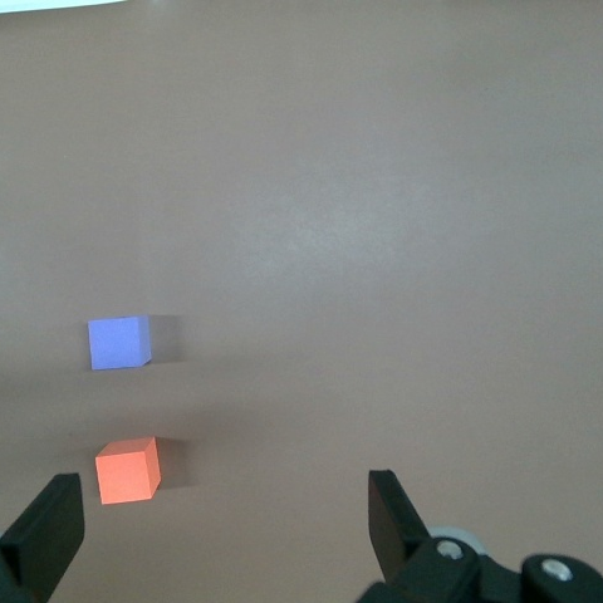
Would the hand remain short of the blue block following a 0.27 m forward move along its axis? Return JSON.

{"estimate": true}

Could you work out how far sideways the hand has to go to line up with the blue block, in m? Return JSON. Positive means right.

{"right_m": -0.150}

